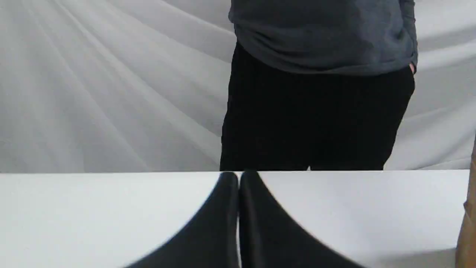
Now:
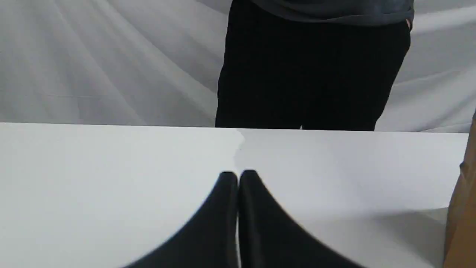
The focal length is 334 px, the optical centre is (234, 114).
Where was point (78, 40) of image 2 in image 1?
[86, 90]
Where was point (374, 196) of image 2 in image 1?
[380, 237]
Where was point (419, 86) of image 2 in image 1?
[420, 122]
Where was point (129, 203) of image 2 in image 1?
[134, 253]
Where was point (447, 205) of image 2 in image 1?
[454, 245]
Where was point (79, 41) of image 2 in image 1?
[86, 91]
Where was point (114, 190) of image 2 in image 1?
[120, 239]
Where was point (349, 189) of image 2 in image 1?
[354, 231]
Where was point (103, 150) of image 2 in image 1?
[108, 198]
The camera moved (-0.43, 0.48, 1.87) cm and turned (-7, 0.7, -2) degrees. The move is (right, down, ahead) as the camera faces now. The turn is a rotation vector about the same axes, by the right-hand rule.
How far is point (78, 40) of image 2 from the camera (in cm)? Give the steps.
Match in image 1: (86, 90)
Lens distortion: small
Corrected for the turn = (86, 90) rotated by (7, -0.7, 2) degrees = (80, 43)
Shift in y = 43 − 40 = 3 px, too small to triangulate
Depth ≈ 113.5 cm
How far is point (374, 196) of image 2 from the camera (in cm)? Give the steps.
Match in image 1: (380, 237)
Lens distortion: small
Corrected for the turn = (380, 237) rotated by (7, -0.7, 2) degrees = (366, 197)
Shift in x = 366 − 374 = -8 px, too small to triangulate
Depth ≈ 49.6 cm
